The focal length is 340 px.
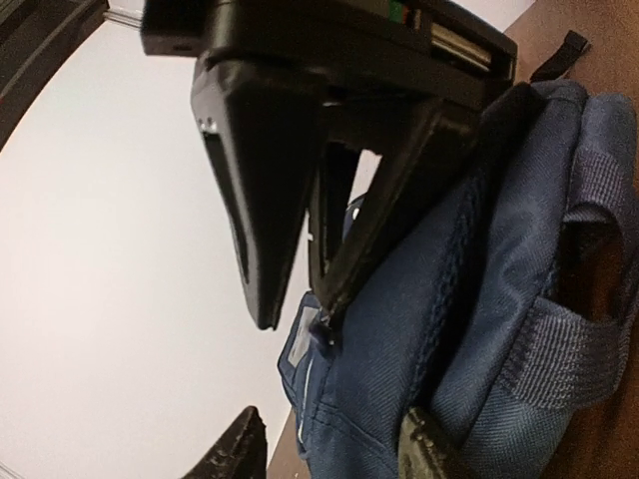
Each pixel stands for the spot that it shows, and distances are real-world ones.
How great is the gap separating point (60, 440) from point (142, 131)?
0.760 metres

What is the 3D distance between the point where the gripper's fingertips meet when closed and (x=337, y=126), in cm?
9.6

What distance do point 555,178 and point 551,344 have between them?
0.041m

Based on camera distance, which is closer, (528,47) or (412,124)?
(412,124)

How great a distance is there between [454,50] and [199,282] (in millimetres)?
682

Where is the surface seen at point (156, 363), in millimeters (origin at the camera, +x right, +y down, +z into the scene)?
(-358, 237, 612)

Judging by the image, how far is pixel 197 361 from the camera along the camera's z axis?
63.5 cm

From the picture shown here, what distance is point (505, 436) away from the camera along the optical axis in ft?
0.208

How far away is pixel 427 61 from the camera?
6.5 centimetres

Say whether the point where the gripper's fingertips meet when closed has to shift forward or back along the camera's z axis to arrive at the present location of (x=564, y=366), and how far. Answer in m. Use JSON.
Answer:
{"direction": "back", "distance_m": 0.035}

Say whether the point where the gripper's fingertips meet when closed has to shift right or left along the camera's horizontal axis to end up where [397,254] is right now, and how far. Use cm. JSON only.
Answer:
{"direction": "right", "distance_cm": 1.9}

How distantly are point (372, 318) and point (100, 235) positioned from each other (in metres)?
0.748

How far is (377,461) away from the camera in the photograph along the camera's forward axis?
88mm

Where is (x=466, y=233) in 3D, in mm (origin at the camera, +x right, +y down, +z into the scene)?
(35, -4, 79)

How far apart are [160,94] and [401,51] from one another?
88.0 centimetres

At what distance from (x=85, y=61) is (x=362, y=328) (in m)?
1.083

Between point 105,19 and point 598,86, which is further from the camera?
point 105,19

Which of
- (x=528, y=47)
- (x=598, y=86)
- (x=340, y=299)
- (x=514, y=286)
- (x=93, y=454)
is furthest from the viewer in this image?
(x=93, y=454)

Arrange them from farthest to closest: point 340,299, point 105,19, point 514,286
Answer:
point 105,19, point 340,299, point 514,286

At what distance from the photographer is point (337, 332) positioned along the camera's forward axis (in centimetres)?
11.1

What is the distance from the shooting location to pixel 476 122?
0.252 feet

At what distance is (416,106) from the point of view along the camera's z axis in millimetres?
74

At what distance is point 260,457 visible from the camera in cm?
8.6

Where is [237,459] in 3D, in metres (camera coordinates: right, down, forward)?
(-0.021, 0.048, 0.065)

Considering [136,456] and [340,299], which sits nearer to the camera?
[340,299]

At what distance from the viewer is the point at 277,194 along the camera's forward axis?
6.9 centimetres

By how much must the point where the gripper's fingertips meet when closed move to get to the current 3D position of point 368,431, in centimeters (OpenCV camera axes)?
(1.1, 0.2, -0.3)
